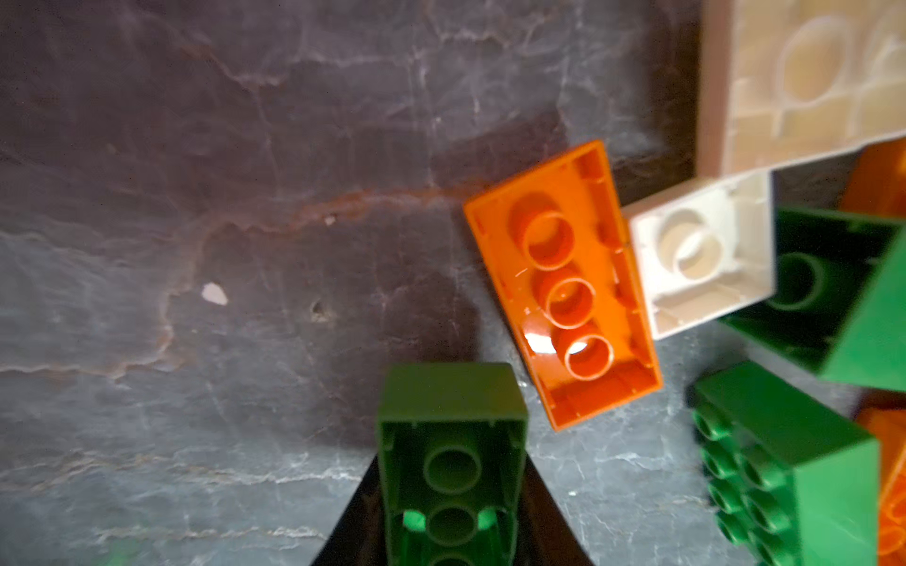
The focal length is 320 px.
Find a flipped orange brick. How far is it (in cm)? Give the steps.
Position in the image: (545, 222)
Edges: (530, 170), (622, 403)
Size in pixels = √((622 − 530)² + (403 − 170)²) = 251 px
Physical size ≈ 6.4 cm
Depth = focal length × physical size ÷ size in pixels = 320 × 6.4 ÷ 251 = 8.2 cm
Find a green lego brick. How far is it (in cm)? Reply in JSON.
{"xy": [791, 461], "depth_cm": 7.5}
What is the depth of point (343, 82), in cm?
7.3
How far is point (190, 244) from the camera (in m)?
0.083
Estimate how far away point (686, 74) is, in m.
0.075
